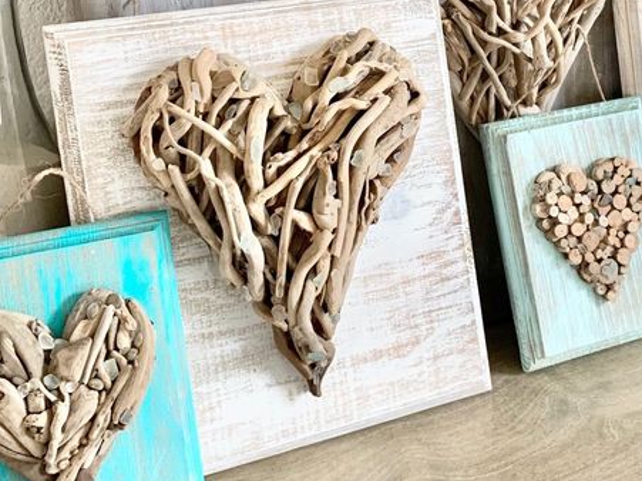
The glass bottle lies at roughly 44.1 inches from the camera.
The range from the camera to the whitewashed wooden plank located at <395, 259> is 46.0 inches.
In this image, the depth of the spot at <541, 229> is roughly 48.1 inches.
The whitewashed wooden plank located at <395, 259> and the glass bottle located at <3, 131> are 11.2 inches apart.
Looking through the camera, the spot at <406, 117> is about 44.6 inches away.
